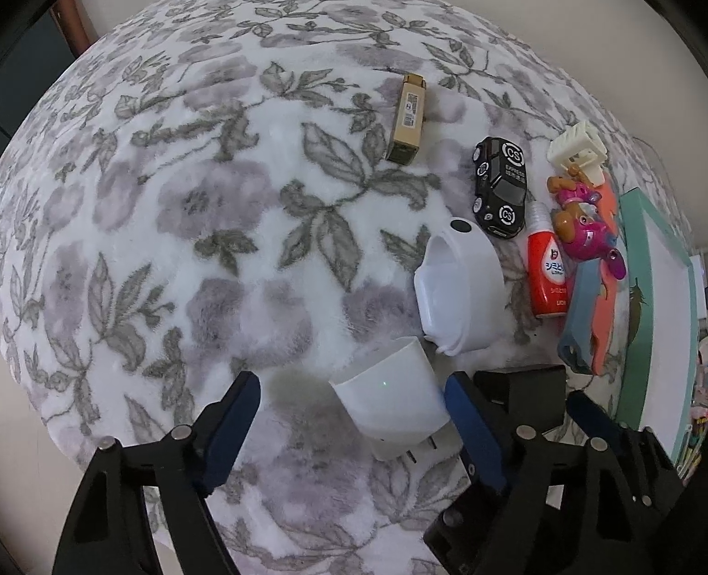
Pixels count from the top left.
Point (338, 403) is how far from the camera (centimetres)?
About 13.0 centimetres
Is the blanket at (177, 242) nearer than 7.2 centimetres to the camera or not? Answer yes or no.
No
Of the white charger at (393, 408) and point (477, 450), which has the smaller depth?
Point (477, 450)
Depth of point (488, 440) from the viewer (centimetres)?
About 7.2 centimetres
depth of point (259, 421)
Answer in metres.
About 0.123 metres
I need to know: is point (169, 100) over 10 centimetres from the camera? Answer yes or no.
Yes
